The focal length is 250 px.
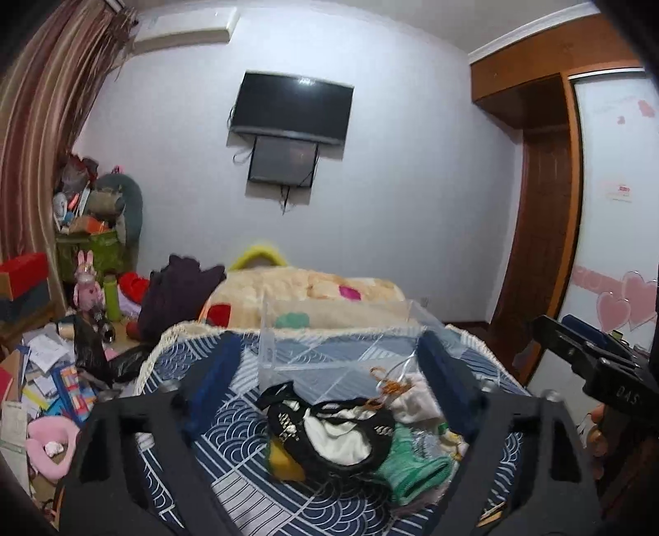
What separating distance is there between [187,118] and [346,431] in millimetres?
1828

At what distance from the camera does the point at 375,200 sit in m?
1.66

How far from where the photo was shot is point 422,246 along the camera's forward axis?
71.68 inches

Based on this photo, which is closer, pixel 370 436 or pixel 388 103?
pixel 370 436

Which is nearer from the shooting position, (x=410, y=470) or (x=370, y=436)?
(x=410, y=470)

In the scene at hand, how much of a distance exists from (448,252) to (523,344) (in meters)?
1.08

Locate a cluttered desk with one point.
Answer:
(54, 371)

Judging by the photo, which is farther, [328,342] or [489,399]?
[328,342]

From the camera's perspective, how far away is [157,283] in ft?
2.32

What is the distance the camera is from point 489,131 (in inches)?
66.79

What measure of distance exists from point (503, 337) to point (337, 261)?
5.666ft

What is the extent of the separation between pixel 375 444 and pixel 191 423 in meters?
0.15

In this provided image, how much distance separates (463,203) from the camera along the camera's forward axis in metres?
1.80

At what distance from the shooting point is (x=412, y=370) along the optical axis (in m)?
0.25

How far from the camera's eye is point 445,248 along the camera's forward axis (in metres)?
1.87

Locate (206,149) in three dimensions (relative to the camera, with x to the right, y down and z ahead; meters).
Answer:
(-0.790, -0.750, 1.358)

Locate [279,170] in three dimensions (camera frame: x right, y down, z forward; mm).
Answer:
(-306, -580, 1423)

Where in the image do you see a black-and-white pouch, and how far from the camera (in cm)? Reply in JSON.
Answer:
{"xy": [329, 428], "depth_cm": 18.3}

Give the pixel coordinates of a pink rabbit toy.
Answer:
[86, 284]

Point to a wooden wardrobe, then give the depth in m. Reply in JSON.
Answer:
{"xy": [544, 214], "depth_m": 1.549}

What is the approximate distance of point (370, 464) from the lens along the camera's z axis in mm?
148
